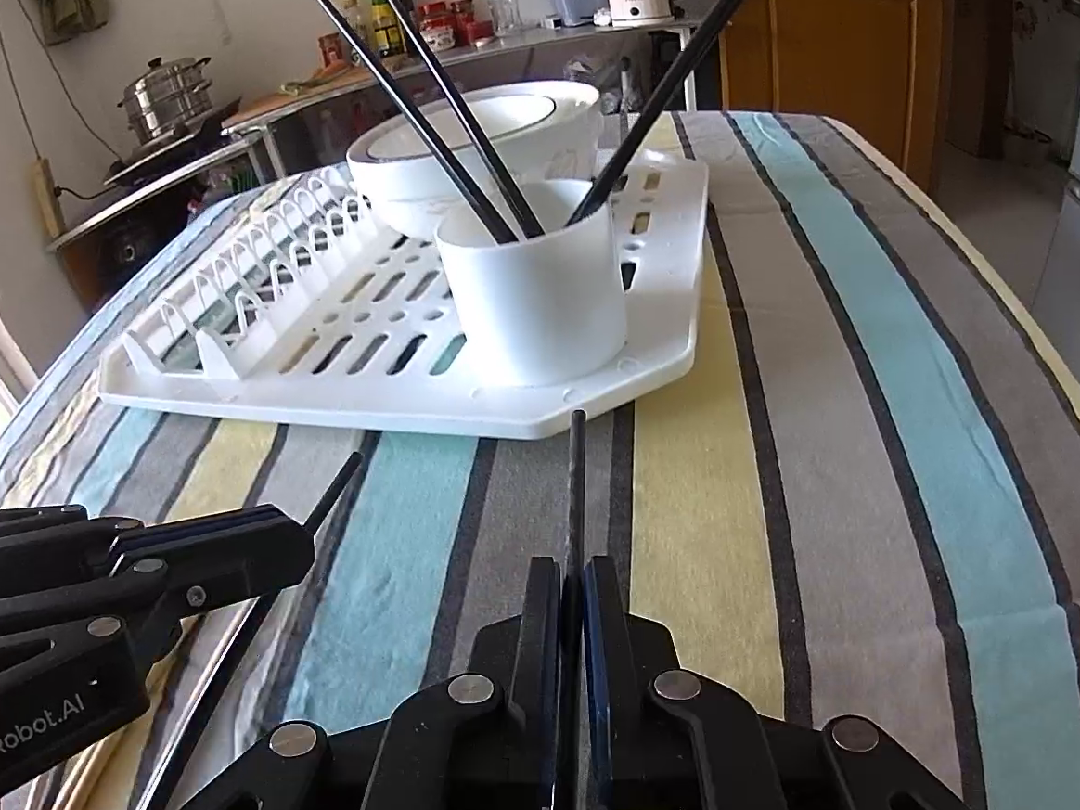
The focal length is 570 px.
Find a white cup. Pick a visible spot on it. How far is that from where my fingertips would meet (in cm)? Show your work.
Where the fingertips would meet: at (568, 589), depth ≈ 12.9 cm
White cup: at (540, 304), depth ≈ 19.6 cm
Forward = object depth - fingertip depth = 19.6 - 12.9 = 6.7 cm
Right of the fingertips ≈ -0.9 cm
Down from the fingertips ≈ -8.1 cm
Distance = √(forward² + right² + down²) = √(6.7² + (-0.9)² + (-8.1)²) = 10.6 cm
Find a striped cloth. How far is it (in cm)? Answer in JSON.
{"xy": [880, 506], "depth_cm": 17.2}
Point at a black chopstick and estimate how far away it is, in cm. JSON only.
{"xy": [447, 158], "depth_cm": 21.4}
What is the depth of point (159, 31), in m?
1.075
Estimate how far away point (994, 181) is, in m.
1.961
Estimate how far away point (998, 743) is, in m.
0.108
